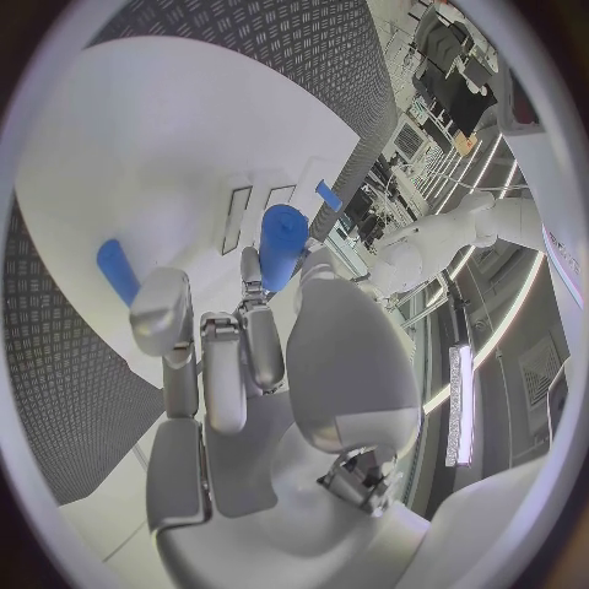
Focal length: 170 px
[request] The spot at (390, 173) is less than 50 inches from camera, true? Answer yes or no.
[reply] Yes
